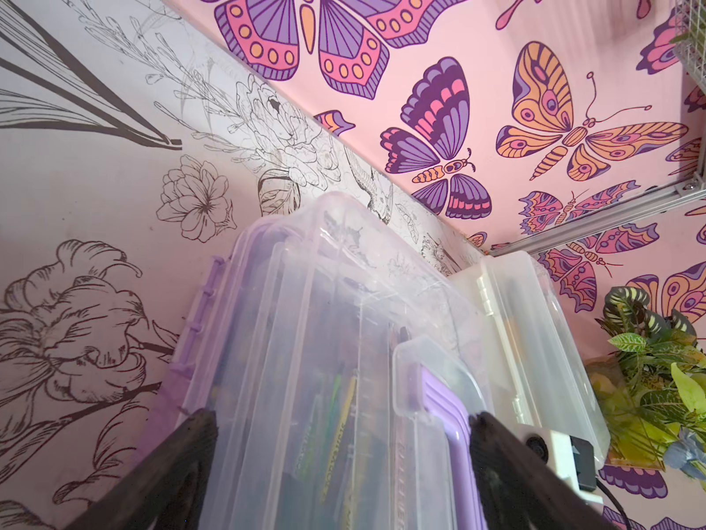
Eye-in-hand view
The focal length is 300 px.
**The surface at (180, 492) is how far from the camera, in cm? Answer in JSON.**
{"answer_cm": 6.6}

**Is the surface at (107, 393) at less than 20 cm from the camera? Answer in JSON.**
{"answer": true}

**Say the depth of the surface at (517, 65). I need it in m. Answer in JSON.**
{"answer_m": 0.366}

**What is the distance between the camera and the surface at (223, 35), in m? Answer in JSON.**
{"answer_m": 0.288}

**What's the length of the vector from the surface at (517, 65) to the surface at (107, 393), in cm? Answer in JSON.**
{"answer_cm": 48.7}

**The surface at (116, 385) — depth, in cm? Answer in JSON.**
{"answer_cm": 14.4}

